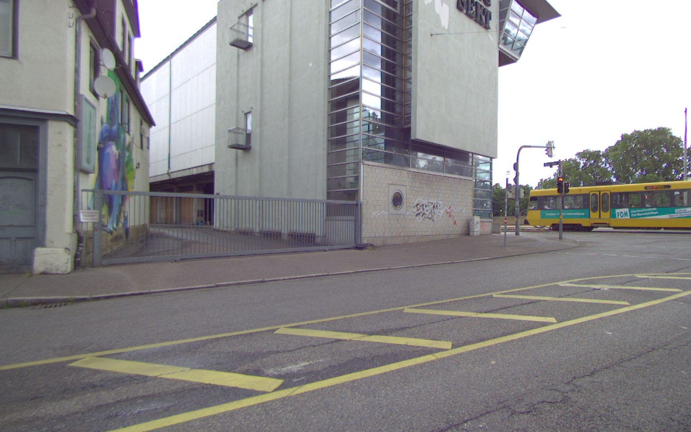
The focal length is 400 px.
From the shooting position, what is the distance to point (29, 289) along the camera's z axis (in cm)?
773

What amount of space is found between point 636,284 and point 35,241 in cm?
1321

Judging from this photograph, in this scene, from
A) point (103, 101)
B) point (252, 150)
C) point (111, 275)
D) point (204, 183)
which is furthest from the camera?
point (204, 183)

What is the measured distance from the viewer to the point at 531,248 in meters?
15.5

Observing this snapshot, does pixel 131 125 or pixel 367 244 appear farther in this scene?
pixel 131 125

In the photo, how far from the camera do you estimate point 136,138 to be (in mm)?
20890

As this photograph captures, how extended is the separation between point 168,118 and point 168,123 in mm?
426

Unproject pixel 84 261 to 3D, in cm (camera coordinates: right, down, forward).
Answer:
(-677, 113, 1061)

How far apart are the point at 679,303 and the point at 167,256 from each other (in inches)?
492

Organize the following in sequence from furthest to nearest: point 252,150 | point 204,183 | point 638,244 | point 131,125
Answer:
point 204,183, point 252,150, point 131,125, point 638,244

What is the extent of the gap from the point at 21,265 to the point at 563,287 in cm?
1192

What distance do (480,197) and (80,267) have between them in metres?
21.1

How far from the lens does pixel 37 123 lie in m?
9.62

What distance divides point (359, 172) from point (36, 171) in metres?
11.2

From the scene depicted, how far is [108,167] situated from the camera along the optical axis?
47.7 ft

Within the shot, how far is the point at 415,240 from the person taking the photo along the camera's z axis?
1885 centimetres

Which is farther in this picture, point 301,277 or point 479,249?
point 479,249

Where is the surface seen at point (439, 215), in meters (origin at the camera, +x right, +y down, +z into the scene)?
(5.19, 0.00, 21.67)

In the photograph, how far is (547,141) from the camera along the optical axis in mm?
30388

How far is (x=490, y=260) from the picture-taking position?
40.2 feet

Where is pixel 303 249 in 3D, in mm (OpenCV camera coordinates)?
(-1575, 1238, 15282)

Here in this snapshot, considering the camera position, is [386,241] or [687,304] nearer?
[687,304]

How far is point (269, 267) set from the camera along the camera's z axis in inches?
429
